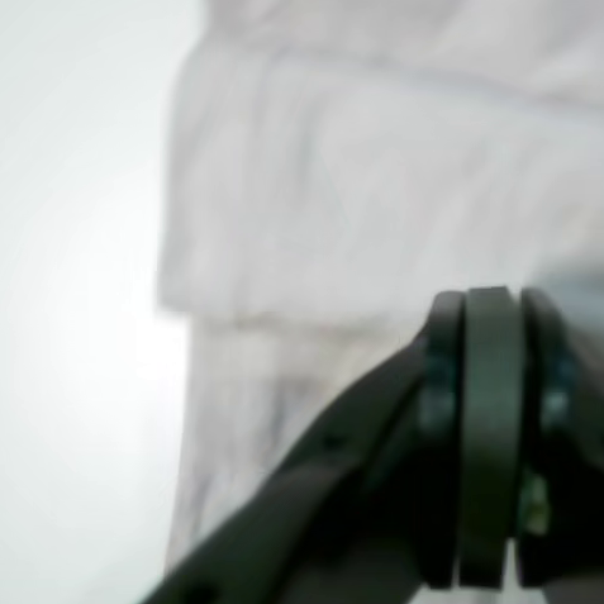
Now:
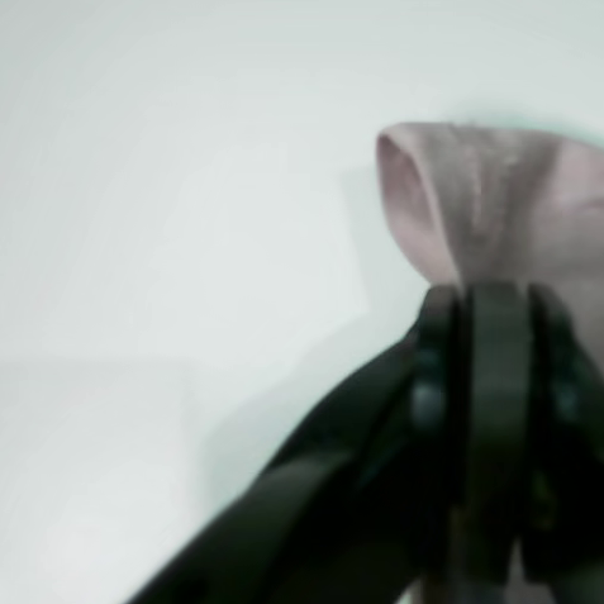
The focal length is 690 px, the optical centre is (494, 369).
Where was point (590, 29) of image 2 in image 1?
out of view
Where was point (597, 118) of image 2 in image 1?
out of view
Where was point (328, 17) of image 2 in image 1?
out of view
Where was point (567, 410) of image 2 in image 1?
on the gripper
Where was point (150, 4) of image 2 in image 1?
out of view
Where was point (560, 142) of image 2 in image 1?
out of view
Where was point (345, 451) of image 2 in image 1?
on the gripper
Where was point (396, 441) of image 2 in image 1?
on the gripper
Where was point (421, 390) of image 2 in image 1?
on the gripper
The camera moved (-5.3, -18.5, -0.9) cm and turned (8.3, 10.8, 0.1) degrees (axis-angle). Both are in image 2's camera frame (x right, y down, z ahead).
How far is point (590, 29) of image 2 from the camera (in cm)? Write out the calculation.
In image 1: out of view, so can't triangulate
Depth by eye ≈ 16.8 cm
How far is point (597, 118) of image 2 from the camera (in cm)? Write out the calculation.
In image 1: out of view, so can't triangulate
Depth by eye ≈ 16.9 cm
